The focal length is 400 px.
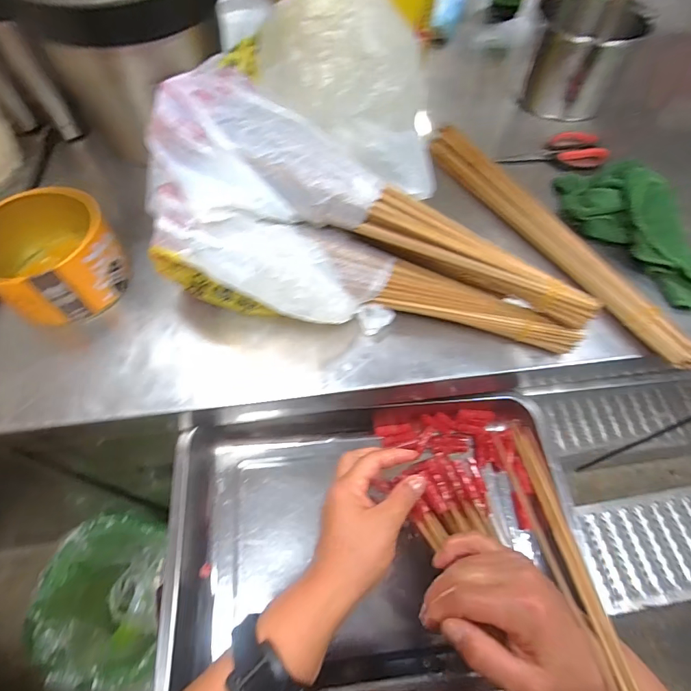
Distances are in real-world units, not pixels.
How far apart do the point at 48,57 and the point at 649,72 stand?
1311 millimetres

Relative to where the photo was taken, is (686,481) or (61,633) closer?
(61,633)

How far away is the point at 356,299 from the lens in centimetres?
38.5

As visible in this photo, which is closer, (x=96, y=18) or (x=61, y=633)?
(x=96, y=18)

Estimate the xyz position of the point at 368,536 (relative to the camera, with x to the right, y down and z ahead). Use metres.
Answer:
(0.017, 0.142, 0.294)

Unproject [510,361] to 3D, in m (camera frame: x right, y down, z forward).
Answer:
(0.166, 0.017, 0.404)

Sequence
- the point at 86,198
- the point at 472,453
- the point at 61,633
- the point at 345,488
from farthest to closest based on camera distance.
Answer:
the point at 61,633, the point at 472,453, the point at 86,198, the point at 345,488

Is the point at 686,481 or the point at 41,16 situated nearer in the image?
the point at 41,16

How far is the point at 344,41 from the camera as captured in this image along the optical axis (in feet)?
1.235

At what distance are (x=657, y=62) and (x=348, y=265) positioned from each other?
1.202m

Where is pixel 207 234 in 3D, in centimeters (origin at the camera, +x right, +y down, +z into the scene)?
(-11.7, -9.3, 34.2)

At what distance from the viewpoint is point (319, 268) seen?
1.168 ft

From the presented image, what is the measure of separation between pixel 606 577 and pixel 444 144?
1.140 metres

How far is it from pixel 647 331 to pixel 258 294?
1.229 feet

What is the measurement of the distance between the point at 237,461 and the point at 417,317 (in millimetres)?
252

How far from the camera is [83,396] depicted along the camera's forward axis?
371 millimetres

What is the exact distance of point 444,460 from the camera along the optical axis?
385 mm

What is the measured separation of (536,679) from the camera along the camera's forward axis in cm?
23.6

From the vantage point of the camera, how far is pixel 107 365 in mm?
388

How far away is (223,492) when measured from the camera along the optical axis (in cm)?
42.3

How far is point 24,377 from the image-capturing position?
1.260 ft

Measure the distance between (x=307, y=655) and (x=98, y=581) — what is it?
0.745 m

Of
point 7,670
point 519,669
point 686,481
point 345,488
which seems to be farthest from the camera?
point 686,481
